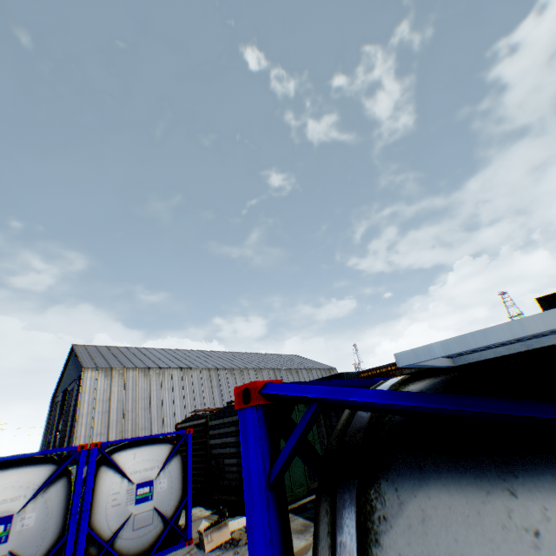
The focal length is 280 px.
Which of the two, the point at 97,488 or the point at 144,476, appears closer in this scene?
the point at 97,488

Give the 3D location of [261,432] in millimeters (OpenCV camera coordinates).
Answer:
(-89, 854, 1539)

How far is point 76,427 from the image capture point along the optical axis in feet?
91.7

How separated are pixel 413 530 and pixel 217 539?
9289mm

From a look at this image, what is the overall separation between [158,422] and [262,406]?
1499 inches

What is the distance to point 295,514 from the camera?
9195mm

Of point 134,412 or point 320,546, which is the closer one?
point 320,546

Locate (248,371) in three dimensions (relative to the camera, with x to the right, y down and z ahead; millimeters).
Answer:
(-4852, 15569, 46344)

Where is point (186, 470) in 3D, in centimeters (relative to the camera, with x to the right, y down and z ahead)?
(-298, 626, 904)

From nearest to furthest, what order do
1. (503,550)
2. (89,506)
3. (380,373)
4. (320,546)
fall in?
(503,550), (320,546), (89,506), (380,373)

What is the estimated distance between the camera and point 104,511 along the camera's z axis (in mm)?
7352

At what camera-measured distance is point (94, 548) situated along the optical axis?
23.0 ft

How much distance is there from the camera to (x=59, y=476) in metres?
7.13

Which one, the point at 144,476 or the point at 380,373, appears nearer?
the point at 144,476

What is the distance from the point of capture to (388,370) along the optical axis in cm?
2547

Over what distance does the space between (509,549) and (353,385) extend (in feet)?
4.58

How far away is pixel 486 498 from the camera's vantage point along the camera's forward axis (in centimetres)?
98

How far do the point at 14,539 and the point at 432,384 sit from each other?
31.4ft

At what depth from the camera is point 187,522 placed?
8398mm

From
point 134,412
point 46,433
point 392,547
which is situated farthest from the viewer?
point 46,433

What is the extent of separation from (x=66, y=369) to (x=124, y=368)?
1651 centimetres

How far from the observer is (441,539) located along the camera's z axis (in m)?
1.01

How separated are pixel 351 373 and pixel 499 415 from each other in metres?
27.7
